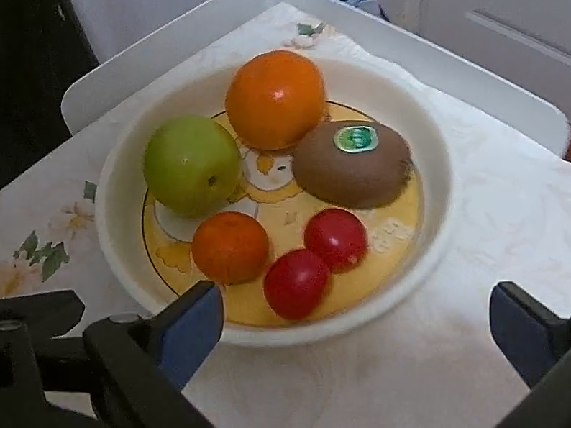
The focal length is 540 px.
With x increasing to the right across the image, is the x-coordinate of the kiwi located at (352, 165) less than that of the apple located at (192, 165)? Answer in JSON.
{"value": "no"}

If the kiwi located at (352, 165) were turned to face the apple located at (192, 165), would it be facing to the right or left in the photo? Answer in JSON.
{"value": "left"}

